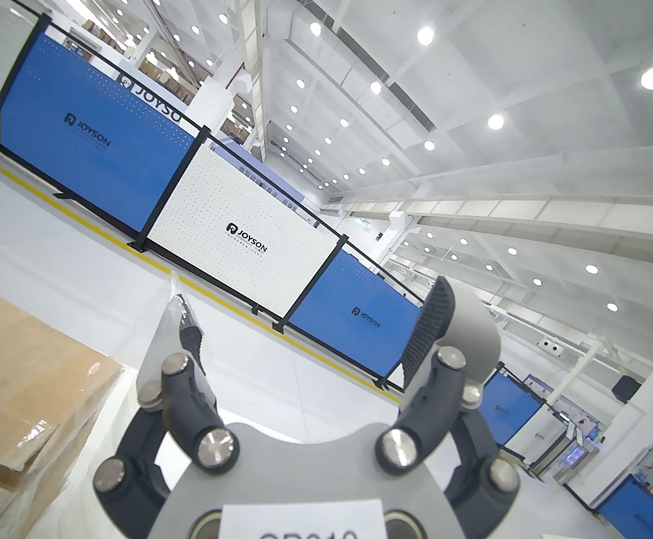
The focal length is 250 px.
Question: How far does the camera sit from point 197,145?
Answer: 6.5 ft.

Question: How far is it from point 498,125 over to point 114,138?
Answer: 16.6 ft.

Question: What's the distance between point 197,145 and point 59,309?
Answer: 5.0 ft.

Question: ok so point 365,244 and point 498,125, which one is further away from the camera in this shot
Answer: Point 365,244.

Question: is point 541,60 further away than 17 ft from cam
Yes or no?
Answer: No.

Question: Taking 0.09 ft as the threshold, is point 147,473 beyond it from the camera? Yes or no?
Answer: Yes.

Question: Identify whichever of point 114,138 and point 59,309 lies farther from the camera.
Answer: Point 114,138.

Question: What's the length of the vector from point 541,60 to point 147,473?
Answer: 15.0 ft.

